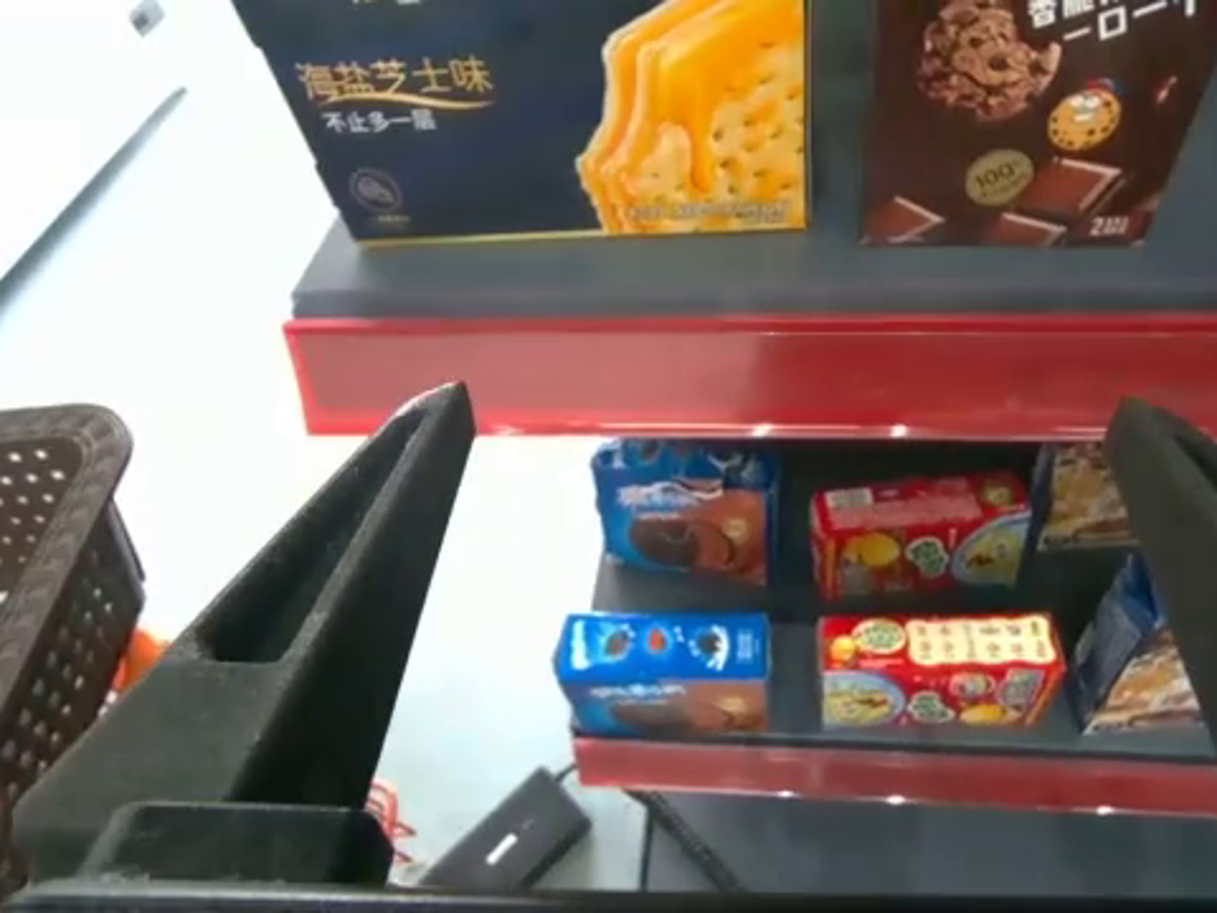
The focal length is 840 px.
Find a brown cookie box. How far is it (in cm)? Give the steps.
Location: (1040, 115)
Endpoints: (868, 124), (1190, 124)
Size in the image = 1190 - 868 = 322 px
True size ≈ 8.3 cm
Depth = focal length · true size / size in the image = 840 · 8.3 / 322 = 21.7 cm
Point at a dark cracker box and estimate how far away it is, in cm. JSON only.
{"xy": [546, 115], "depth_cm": 24.1}
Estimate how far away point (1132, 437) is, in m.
0.122
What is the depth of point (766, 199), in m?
0.258
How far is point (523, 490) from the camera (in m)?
1.289
